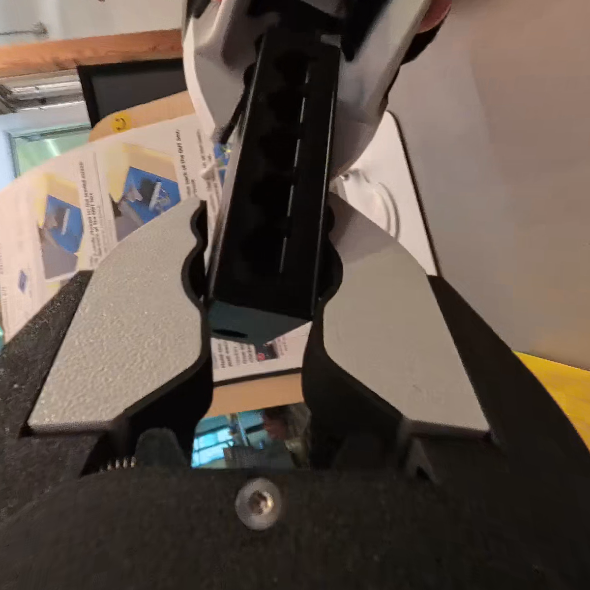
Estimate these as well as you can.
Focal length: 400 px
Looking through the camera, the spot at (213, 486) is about 55 millimetres away.
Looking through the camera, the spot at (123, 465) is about 69 millimetres away.
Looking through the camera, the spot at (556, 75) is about 249 millimetres away.
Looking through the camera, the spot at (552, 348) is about 327 millimetres away.
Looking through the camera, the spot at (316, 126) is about 103 millimetres away.
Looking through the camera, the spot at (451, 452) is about 66 millimetres away.
